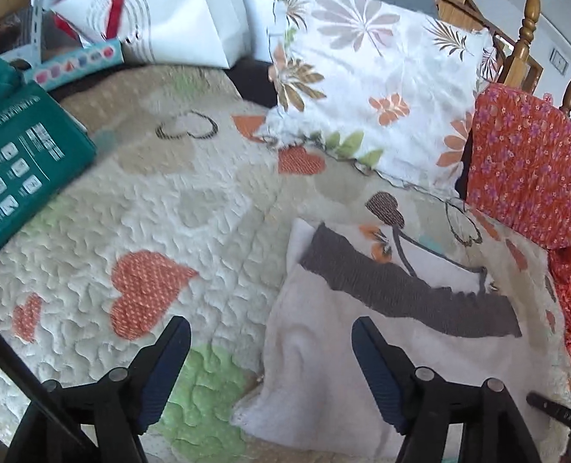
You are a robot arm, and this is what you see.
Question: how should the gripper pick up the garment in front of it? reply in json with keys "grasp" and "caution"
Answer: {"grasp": "pinch a fold of the fabric between the fingers and lift slowly", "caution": "don't catch the bed cover underneath"}

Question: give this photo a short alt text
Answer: folded garment on a quilted bed

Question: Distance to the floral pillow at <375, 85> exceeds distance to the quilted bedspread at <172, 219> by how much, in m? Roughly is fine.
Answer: 0.14 metres.

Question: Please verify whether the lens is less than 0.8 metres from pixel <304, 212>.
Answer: Yes.

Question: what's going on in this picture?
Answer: black gripper fingers are over a pale grey garment with a darker band, lying on a heart-patterned quilt with a leaf-and-flower print pillow behind it.

